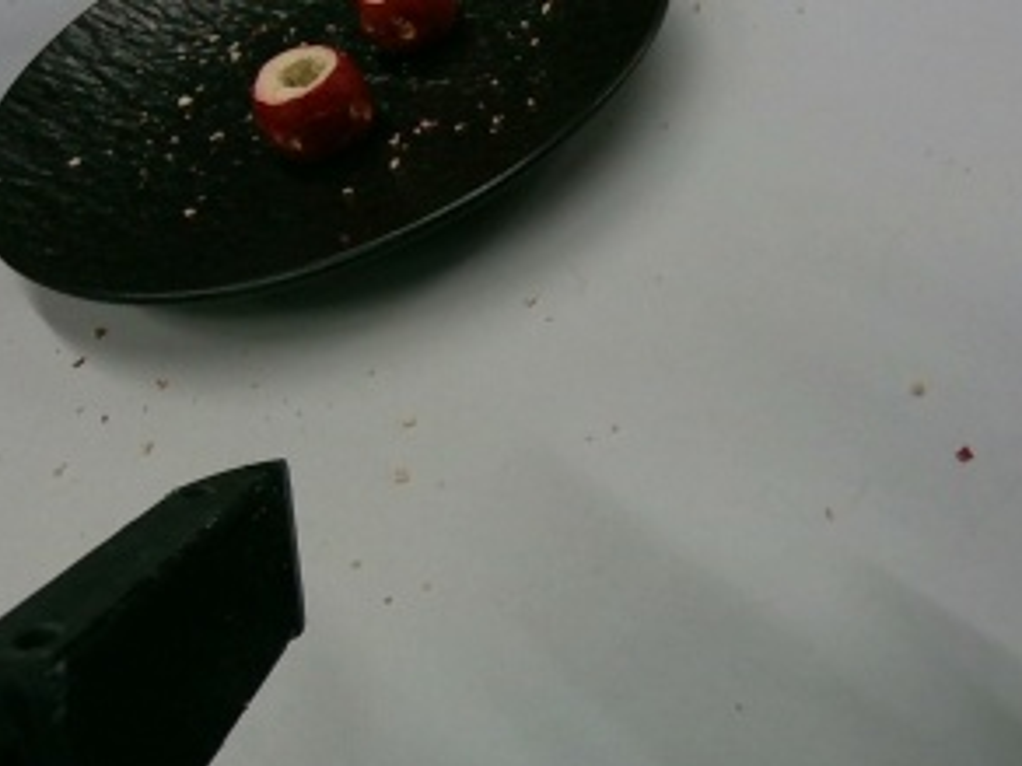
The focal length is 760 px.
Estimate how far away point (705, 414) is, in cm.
15.0
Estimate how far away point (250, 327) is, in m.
0.190
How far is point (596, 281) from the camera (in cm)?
17.6
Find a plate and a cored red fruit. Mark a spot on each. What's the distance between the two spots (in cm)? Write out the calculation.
Plate: at (141, 208), depth ≈ 20.5 cm
Cored red fruit: at (313, 96), depth ≈ 19.2 cm
Gap in the image plane ≈ 5.7 cm
Depth gap = 20.5 - 19.2 = 1.3 cm
Distance = √(gap in the image plane² + depth gap²) = √(5.7² + 1.3²) = 5.8 cm
